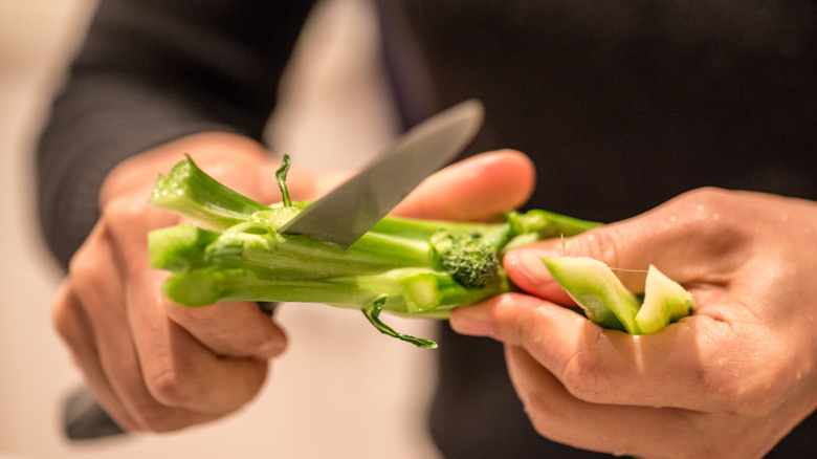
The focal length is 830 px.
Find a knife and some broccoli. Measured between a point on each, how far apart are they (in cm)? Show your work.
Knife: at (336, 219), depth ≈ 31.4 cm
Broccoli: at (327, 267), depth ≈ 33.3 cm
Difference in the image plane ≈ 2.0 cm
Depth difference = 33.3 - 31.4 = 1.9 cm
Distance = √(difference in the image plane² + depth difference²) = √(2.0² + 1.9²) = 2.8 cm
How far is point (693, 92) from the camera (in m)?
0.45
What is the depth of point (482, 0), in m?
0.47
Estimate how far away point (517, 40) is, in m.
0.47
